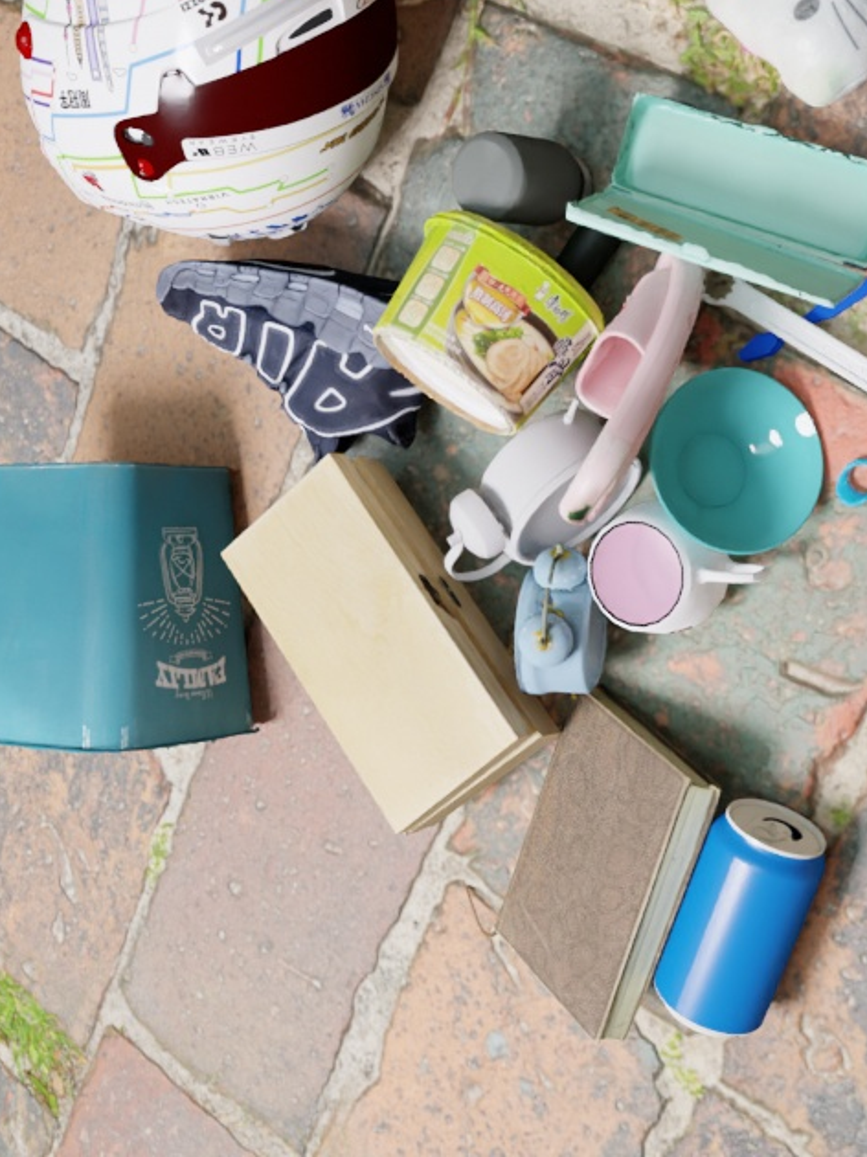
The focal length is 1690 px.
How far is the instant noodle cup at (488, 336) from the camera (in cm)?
113.2
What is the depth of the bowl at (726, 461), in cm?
110.6
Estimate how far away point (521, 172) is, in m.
1.113
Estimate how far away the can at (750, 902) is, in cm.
112.8
